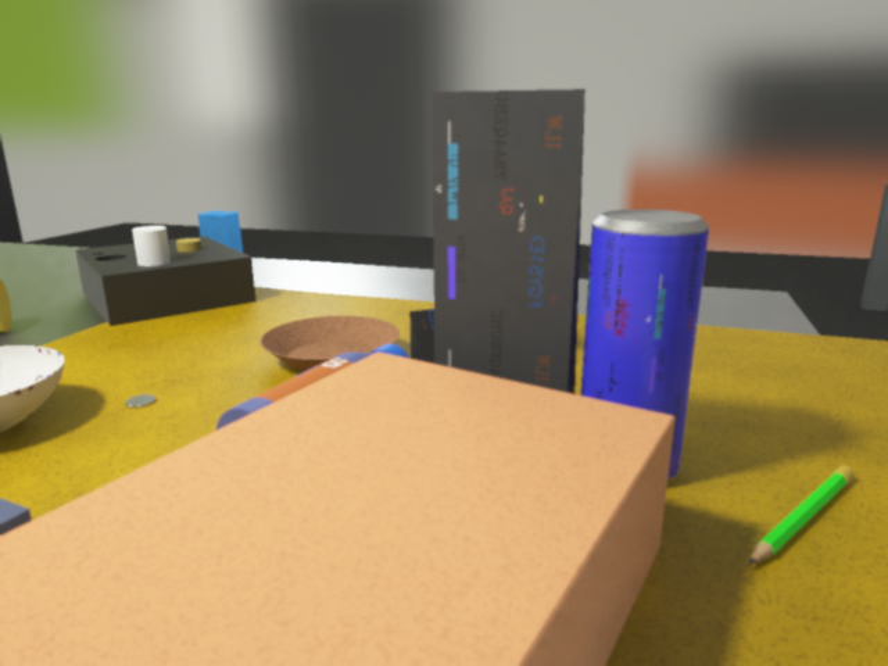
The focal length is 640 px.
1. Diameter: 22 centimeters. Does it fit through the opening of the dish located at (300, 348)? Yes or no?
No.
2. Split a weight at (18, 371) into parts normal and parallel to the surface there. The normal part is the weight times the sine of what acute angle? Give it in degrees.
39
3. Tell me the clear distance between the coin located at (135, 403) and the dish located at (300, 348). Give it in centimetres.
8
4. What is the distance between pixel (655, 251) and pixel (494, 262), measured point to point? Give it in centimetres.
8
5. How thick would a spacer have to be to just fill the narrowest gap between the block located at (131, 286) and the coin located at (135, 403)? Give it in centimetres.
19
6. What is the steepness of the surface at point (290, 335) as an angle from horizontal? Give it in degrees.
43
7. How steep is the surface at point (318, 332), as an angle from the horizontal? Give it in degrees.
43
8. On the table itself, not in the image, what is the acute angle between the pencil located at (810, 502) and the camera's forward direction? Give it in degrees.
49
